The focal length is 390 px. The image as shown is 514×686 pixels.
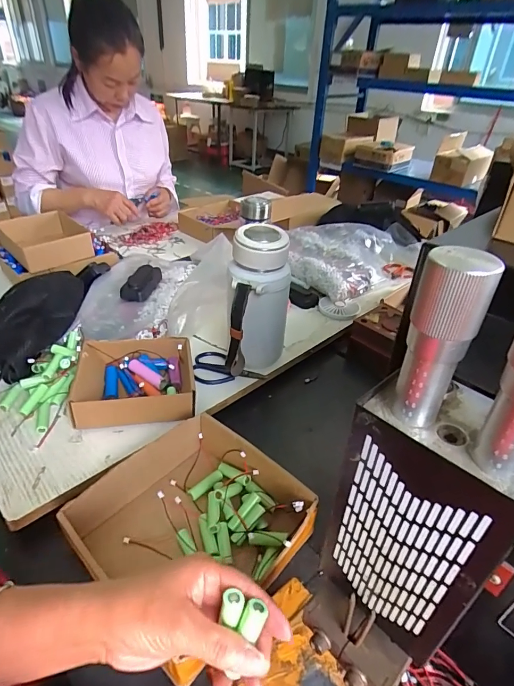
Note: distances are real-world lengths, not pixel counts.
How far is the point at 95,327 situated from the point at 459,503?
0.643 m

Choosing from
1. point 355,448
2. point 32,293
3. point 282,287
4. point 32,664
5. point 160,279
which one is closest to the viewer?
point 355,448

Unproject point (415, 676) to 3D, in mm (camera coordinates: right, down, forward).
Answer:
(140, 294, 347)

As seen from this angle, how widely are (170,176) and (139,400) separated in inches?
43.47

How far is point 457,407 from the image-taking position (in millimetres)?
161

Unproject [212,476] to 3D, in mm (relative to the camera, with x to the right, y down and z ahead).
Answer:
(-58, 174, 511)

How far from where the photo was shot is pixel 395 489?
0.158 meters

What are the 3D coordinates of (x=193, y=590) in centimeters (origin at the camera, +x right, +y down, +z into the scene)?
(-4.2, 16.4, 26.1)

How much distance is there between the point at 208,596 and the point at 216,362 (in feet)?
1.414

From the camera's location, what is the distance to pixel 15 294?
66.6 cm

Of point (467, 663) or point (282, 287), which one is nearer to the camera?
point (467, 663)

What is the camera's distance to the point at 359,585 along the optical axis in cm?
20.2

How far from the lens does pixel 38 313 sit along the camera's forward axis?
61.0 centimetres

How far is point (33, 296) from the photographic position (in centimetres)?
64.1

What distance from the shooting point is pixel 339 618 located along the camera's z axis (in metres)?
0.221

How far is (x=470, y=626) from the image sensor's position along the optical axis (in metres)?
0.352

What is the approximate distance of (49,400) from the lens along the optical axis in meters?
0.565

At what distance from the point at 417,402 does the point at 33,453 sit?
20.06 inches

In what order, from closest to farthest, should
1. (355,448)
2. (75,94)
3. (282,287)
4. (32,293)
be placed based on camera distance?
1. (355,448)
2. (282,287)
3. (32,293)
4. (75,94)

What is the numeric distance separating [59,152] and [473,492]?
133.2cm

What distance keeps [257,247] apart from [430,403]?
44.5 centimetres

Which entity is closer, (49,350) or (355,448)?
(355,448)

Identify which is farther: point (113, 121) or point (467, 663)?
point (113, 121)
